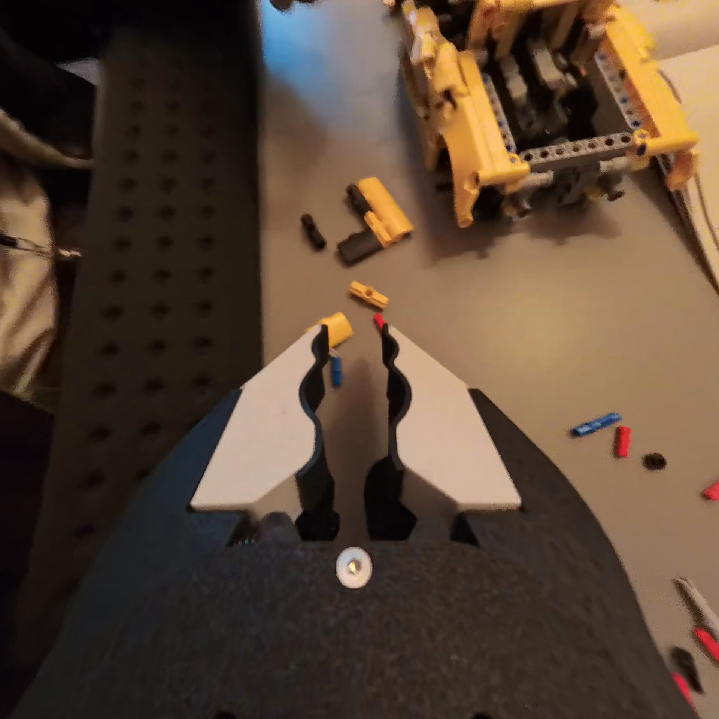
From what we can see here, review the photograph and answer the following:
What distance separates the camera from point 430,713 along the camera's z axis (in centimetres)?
3.6

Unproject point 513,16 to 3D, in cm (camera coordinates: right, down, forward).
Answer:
(8.0, -17.7, 15.6)

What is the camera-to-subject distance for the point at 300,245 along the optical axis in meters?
0.198

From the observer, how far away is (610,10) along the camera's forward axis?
0.559ft

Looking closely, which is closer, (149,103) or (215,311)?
(215,311)

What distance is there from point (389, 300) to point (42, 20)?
1.226 ft

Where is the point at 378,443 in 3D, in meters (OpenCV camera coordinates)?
(0.010, 0.046, 0.164)

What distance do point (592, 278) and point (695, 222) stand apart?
0.065 metres

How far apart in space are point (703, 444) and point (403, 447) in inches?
7.14

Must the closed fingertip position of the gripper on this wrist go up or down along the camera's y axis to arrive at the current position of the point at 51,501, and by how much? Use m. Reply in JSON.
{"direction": "down", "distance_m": 0.081}

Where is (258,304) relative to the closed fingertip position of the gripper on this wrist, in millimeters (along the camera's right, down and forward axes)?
(-60, -18, 31)

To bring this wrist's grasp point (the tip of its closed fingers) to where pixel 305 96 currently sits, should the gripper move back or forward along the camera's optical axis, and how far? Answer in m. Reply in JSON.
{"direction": "forward", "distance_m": 0.078}

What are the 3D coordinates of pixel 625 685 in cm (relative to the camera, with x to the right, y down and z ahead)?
(3.4, 4.1, 3.8)

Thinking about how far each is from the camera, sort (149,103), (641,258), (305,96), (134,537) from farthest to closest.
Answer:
(305,96) > (149,103) > (641,258) > (134,537)

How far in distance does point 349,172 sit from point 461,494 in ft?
0.714

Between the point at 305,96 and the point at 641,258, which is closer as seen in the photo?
the point at 641,258

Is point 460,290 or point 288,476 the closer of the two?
point 288,476

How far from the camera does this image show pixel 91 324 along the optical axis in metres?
0.162

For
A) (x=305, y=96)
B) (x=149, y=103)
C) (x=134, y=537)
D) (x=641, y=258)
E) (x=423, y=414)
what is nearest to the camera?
(x=134, y=537)

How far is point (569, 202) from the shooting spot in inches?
7.23

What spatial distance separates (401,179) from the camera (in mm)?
206

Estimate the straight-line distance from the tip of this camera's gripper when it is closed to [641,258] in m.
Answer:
0.177

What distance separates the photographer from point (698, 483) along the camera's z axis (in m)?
0.148

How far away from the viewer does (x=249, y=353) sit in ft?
0.557

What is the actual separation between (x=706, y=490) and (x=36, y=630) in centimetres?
30.9

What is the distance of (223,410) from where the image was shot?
0.283 ft

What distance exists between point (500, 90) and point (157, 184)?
215 mm
